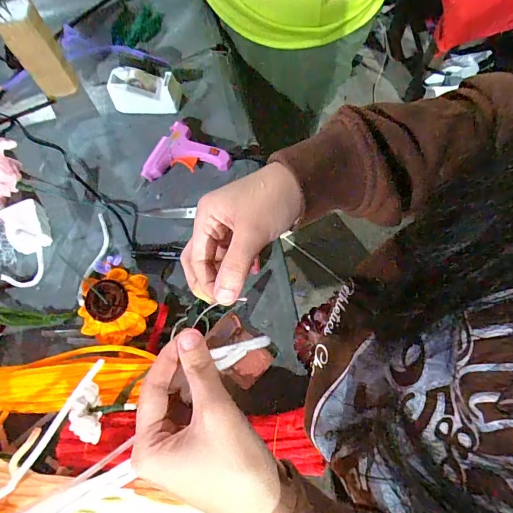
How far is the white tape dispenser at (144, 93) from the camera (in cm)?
59.6
